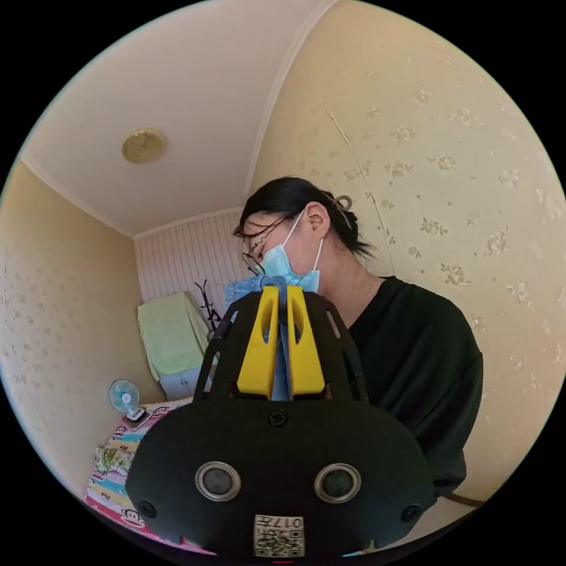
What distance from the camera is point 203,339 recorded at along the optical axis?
2.042 m

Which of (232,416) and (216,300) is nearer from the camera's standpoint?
(232,416)

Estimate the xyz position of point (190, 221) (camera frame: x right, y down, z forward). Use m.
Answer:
(-1.482, -1.018, 2.149)

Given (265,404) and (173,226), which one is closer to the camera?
(265,404)

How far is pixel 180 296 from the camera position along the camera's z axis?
196.4 centimetres

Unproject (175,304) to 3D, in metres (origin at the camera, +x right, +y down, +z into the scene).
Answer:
(-1.501, 0.218, 1.930)

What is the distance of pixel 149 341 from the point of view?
67.67 inches

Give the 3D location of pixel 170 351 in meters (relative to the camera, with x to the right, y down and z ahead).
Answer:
(-1.579, 0.851, 1.800)

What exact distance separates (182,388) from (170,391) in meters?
0.225

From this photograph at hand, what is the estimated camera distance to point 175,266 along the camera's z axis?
6.828 ft

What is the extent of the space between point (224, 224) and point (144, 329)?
75.11 inches

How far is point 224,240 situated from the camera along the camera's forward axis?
7.490 ft

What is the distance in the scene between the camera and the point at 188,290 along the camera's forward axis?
2.115 meters

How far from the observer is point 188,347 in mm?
1892

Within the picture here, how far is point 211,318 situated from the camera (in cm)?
216.3

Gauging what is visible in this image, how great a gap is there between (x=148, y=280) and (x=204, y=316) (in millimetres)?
1078

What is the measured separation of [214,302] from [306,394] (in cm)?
239.2

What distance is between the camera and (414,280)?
0.510 m

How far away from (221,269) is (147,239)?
136.9 cm

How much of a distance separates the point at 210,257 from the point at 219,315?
84.5 cm
